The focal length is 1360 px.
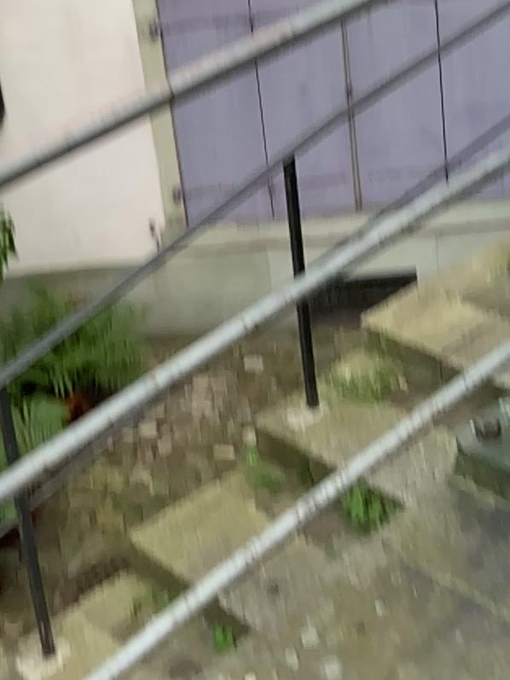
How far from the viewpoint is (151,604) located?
3.93 m

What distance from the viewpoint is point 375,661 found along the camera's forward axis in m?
2.00

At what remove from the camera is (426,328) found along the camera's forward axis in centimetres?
457

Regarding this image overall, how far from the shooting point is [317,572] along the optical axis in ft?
7.10

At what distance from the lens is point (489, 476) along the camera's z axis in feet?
7.29

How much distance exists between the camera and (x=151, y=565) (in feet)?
13.2

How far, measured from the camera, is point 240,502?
4085mm
